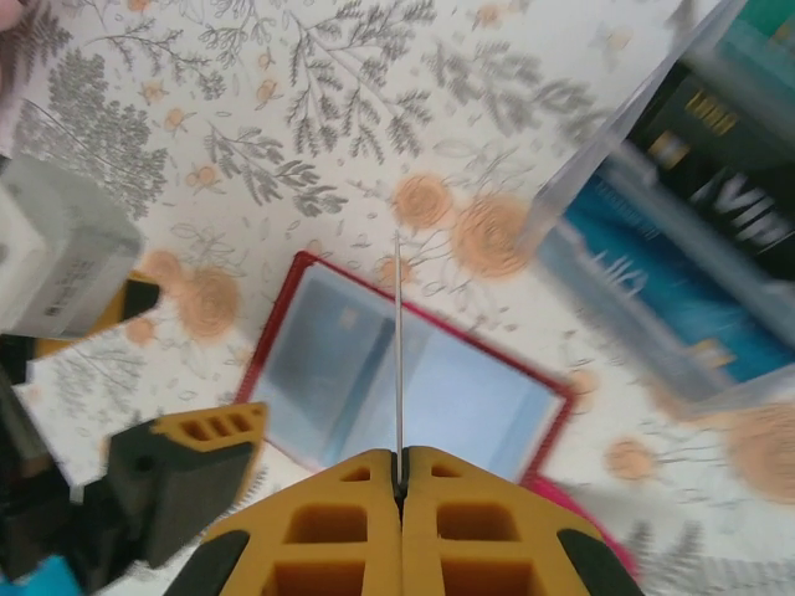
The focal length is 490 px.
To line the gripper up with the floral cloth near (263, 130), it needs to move 7.9 cm left.
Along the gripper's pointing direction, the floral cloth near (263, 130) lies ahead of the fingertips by 23.0 cm.
